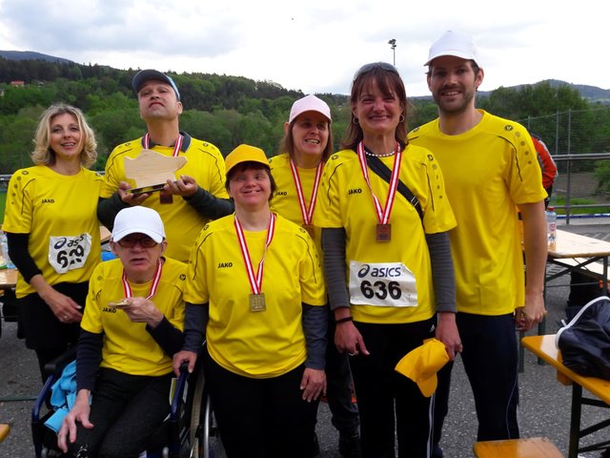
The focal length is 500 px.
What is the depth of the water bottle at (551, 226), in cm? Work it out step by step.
Edges: (550, 208), (552, 248)
Actual span ≈ 35.0 cm
Span in the image = sqrt((552 - 550)^2 + (248 - 208)^2) = 40 px
Depth = focal length * actual span / span in the image = 500 * 35.0 / 40 = 437.5 cm
